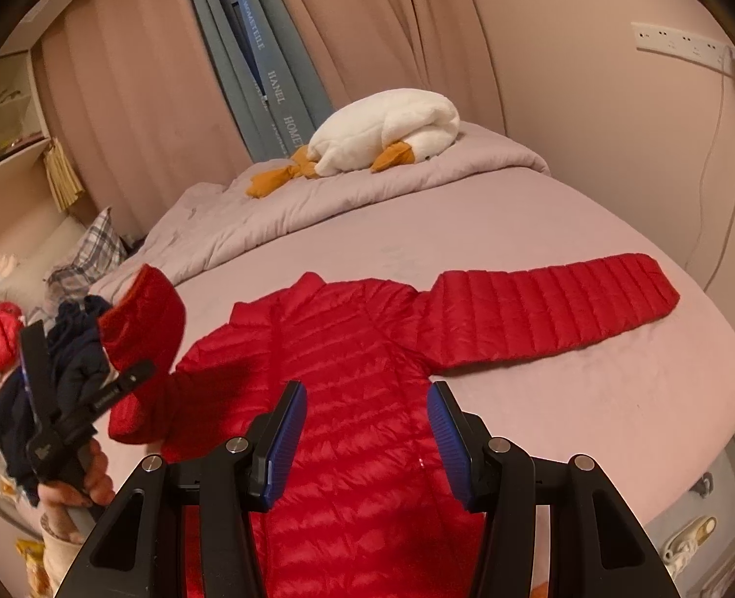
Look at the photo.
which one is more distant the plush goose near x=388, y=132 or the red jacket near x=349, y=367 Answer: plush goose
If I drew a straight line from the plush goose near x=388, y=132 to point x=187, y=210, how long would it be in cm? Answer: 102.2
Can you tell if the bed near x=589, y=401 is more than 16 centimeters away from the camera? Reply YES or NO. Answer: YES
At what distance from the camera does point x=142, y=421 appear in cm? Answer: 27.3
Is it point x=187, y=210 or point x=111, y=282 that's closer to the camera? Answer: point x=111, y=282
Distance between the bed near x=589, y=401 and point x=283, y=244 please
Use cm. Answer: 74.0
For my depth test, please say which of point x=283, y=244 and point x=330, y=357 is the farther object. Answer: point x=283, y=244
